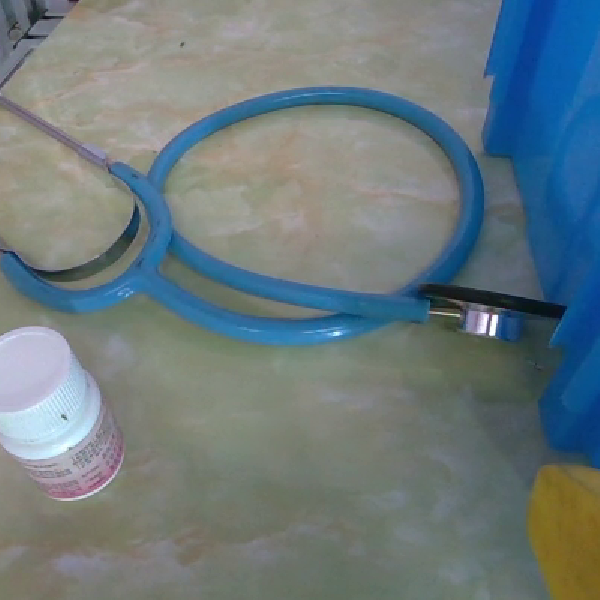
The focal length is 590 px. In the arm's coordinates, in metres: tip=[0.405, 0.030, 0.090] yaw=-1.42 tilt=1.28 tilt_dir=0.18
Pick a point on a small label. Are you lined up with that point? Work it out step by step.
Small label: at (71, 476)
Where the gripper would land if lowered vertically: (256, 597)
Offset right in the image: about -0.050 m
Offset up in the image: about 0.025 m
Image right, in the arm's axes = (cos(yaw), sin(yaw)) = (cos(-1.42), sin(-1.42)) = (0.150, -0.989)
Image up, in the arm's axes = (-sin(yaw), cos(yaw)) = (0.989, 0.150)
Move = offset right * image right + offset up * image up = -0.050 * (0.150, -0.989) + 0.025 * (0.989, 0.150) = (0.017, 0.053) m
New position = tip + move = (0.405, 0.030) + (0.017, 0.053) = (0.422, 0.083) m
Length of the move = sqrt(0.017^2 + 0.053^2) = 0.056 m
Lined up (within 0.02 m)? 0.056 >= 0.02, so no
